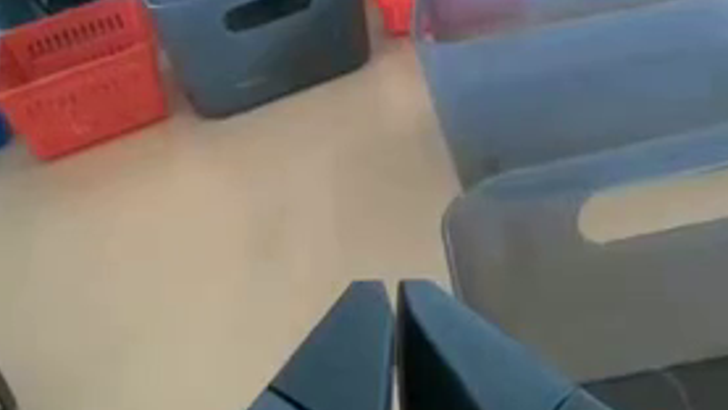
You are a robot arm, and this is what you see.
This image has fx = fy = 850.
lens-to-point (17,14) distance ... 0.691 metres
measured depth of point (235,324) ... 0.363 metres
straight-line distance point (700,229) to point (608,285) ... 0.032 metres
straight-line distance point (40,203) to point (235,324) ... 0.214 metres
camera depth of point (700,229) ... 0.260 metres
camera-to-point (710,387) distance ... 0.278 metres
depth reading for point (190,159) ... 0.521 metres
